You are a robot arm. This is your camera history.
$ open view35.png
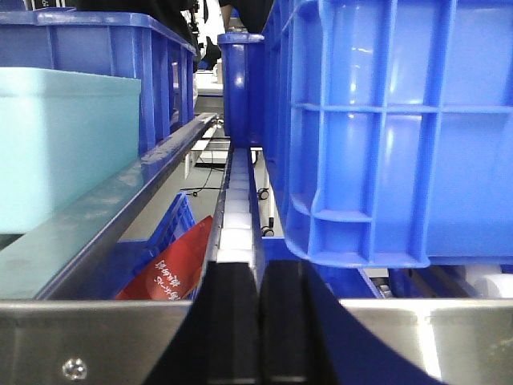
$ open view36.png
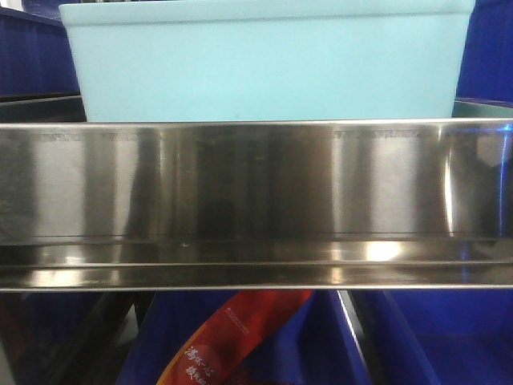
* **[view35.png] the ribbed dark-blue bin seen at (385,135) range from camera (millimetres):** 215
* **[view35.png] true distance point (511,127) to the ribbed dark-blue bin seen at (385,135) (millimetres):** 59
